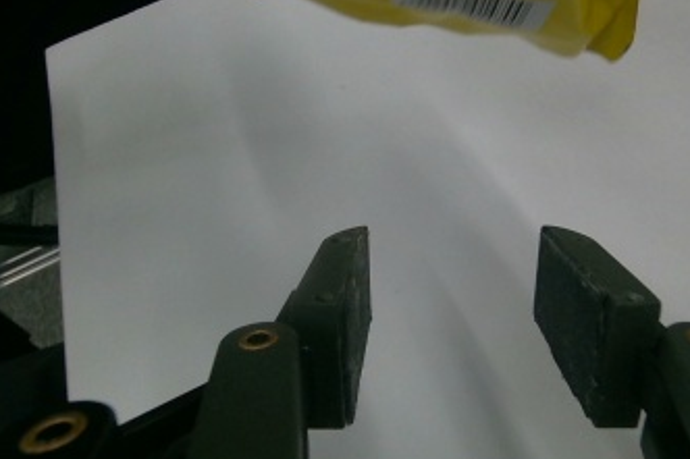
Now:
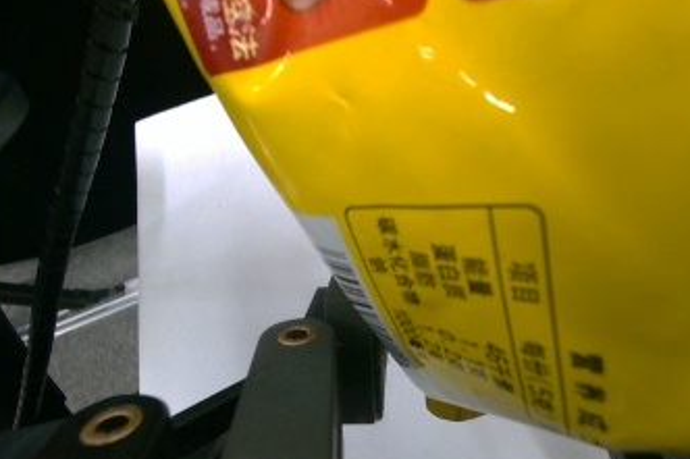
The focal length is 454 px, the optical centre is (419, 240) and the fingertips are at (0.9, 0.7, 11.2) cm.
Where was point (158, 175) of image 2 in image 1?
[75, 107]
